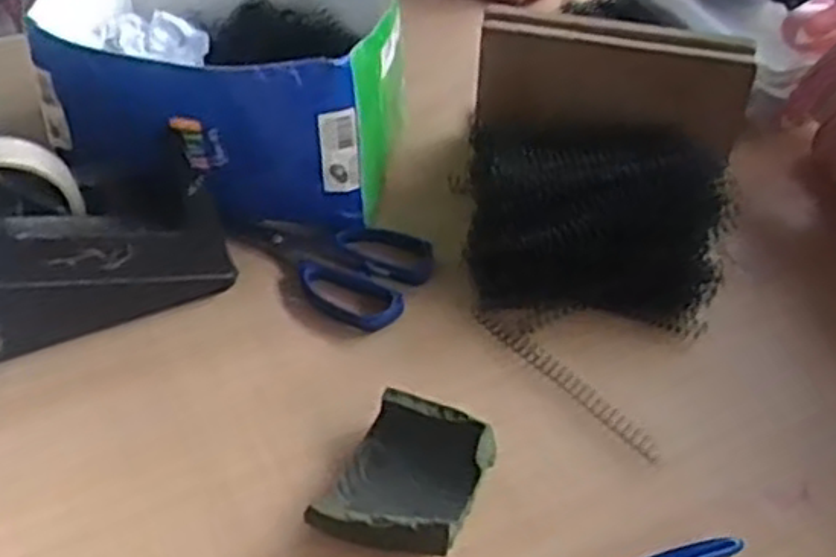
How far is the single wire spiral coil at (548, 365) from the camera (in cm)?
57.1
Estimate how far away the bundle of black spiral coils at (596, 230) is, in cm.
60.5
